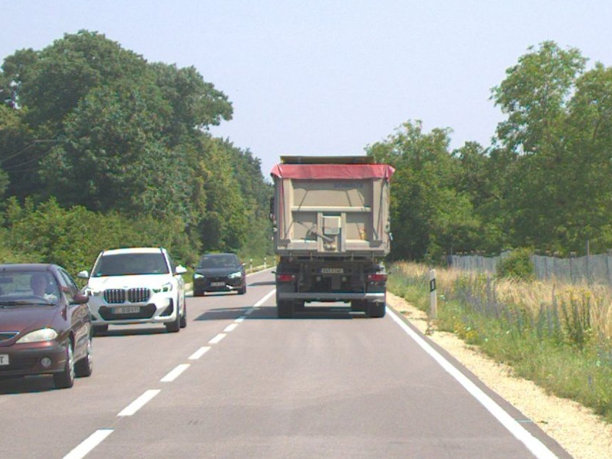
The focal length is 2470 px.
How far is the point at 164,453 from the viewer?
1830 centimetres

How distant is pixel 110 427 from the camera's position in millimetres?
21054

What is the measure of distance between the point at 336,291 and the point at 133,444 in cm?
3458

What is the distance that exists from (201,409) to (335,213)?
1202 inches

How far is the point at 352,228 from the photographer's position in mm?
53427

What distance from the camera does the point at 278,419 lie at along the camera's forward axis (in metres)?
21.8

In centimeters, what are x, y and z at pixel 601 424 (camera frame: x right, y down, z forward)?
(267, 175, 2230)

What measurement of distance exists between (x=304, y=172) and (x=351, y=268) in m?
2.34

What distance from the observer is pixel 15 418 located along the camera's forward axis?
22820mm

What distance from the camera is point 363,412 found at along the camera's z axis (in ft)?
74.9

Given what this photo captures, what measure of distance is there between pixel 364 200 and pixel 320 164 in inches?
49.0

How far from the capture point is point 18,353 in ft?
92.3

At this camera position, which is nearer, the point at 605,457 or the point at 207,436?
the point at 605,457

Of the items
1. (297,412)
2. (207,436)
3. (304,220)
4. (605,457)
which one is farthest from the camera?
(304,220)

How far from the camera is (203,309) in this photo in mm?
47558

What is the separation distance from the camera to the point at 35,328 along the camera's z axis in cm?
2812

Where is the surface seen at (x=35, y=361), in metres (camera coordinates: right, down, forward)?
(-3.09, 1.50, 28.34)

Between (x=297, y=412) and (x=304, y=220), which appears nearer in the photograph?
(x=297, y=412)

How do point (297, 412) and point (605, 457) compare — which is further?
point (297, 412)

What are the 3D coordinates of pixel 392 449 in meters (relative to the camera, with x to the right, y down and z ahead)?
(0.65, 1.65, 18.55)

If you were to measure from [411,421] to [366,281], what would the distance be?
3268 cm

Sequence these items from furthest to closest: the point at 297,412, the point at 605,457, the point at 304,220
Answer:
1. the point at 304,220
2. the point at 297,412
3. the point at 605,457

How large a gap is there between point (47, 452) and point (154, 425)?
2.51m
